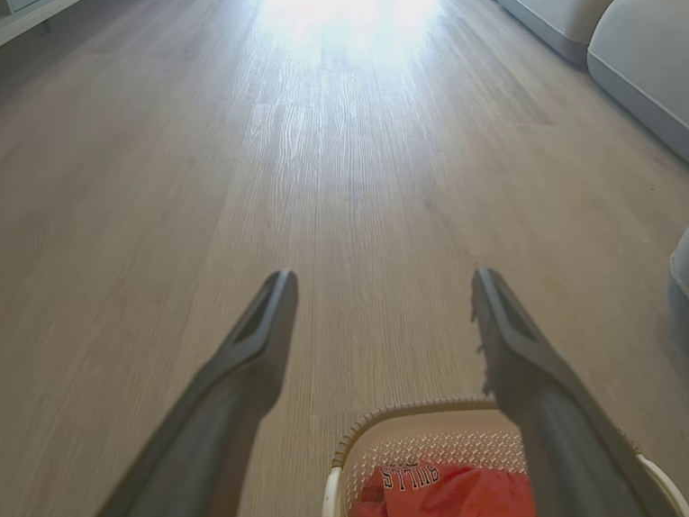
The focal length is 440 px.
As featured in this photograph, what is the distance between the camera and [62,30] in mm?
1589

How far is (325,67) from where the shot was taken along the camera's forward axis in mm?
1485

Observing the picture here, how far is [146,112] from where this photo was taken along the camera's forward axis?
1.171 m

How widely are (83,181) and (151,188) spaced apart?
14.0 centimetres

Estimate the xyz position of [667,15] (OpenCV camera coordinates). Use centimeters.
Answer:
(94.4, -71.3, 112.7)

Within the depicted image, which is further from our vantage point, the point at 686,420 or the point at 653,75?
the point at 653,75

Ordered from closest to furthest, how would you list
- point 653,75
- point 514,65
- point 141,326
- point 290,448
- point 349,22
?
point 290,448 < point 141,326 < point 653,75 < point 514,65 < point 349,22

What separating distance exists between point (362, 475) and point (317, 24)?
184.7cm

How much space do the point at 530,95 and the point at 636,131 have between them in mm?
363

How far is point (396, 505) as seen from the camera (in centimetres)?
44.0

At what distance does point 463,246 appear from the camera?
83.9 cm

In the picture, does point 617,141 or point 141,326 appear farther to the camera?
point 617,141

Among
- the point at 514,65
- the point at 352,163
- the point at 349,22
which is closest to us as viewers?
the point at 352,163

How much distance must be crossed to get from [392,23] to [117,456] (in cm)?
194.1

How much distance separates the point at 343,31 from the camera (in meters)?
1.786

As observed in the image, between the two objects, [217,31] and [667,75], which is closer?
[667,75]

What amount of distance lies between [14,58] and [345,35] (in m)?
1.108

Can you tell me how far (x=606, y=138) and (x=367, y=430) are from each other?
121.6 cm

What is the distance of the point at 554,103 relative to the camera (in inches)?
54.47

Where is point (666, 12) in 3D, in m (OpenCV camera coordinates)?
(0.952, -0.732, 1.139)

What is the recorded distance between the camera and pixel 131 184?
948mm

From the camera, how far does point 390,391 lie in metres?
0.618

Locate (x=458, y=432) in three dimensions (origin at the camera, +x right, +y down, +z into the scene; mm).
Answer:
(117, 179, 452)
